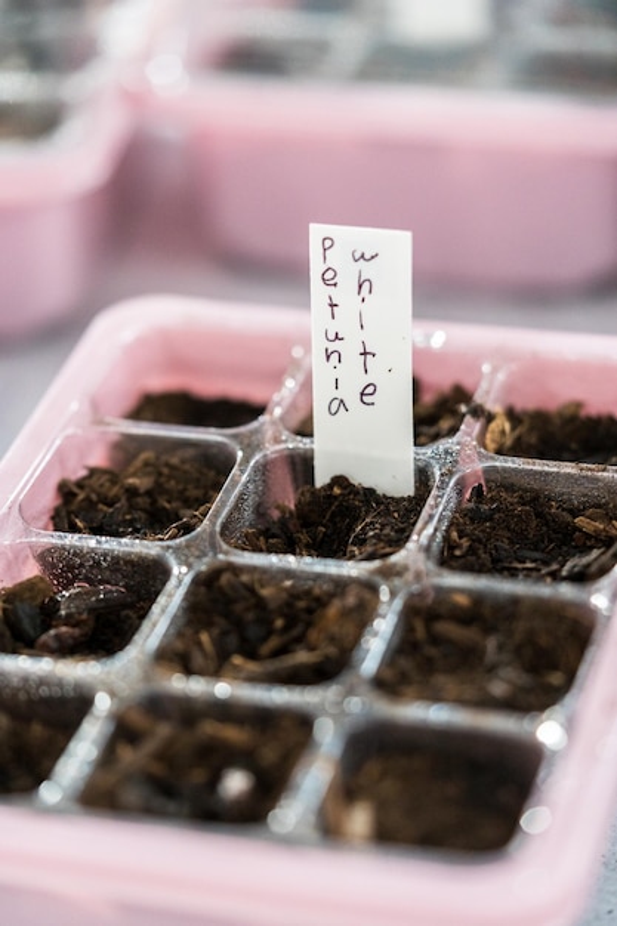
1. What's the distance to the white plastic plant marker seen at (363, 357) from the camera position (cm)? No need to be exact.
47
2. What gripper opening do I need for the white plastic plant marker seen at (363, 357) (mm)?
19
